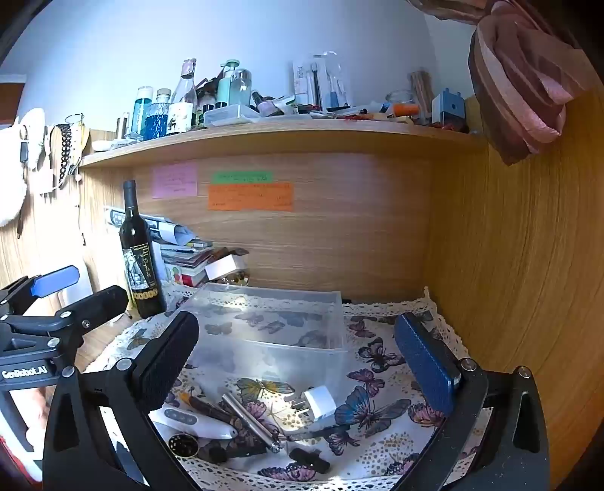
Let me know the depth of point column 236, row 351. The picture puts point column 236, row 351 at a depth of 275 mm.
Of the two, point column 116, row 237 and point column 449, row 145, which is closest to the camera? Between point column 449, row 145 and point column 116, row 237, the nearer to the camera turns out to be point column 449, row 145.
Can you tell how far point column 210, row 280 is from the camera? Point column 210, row 280 lies at roughly 497 mm from the camera.
